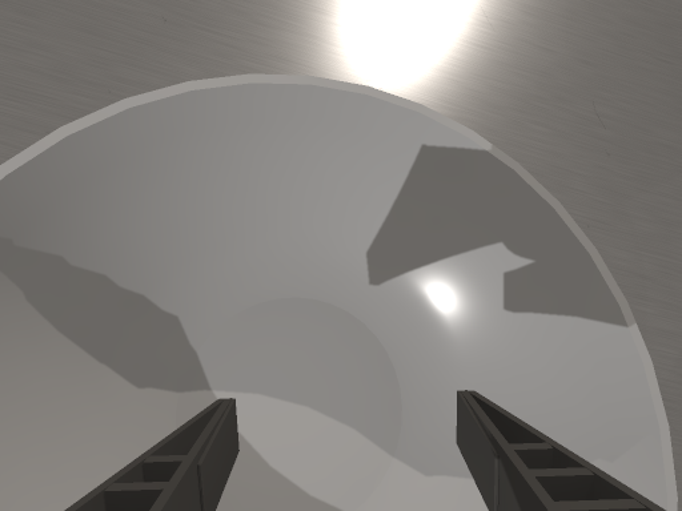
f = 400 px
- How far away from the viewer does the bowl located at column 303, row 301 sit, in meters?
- 0.152 m.
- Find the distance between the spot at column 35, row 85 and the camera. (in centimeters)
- 16.0 cm.
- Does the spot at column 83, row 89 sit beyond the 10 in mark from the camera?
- No.
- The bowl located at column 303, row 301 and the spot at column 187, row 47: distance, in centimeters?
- 12.5 cm.
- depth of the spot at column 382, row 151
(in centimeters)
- 13.0 cm.
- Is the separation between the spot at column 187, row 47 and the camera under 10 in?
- Yes.
